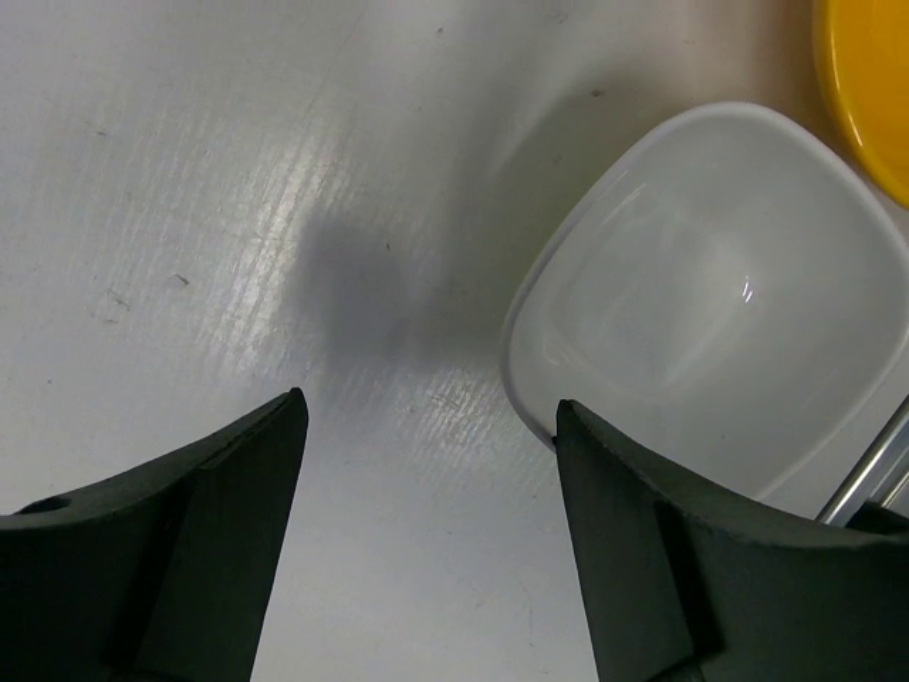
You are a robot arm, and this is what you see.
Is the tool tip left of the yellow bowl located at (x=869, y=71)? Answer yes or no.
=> yes
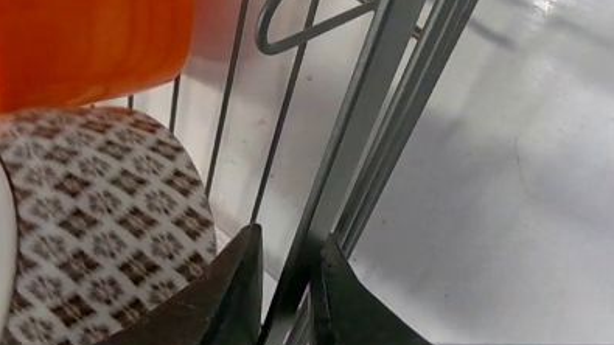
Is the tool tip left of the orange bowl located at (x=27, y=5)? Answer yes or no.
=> no
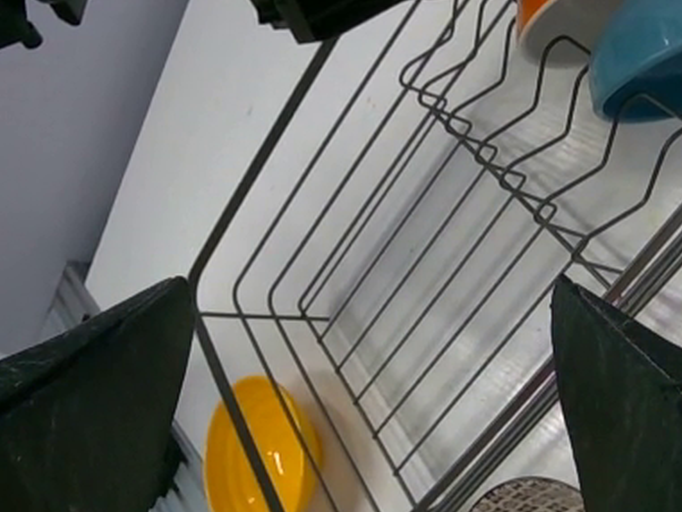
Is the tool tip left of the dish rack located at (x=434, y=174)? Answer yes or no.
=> yes
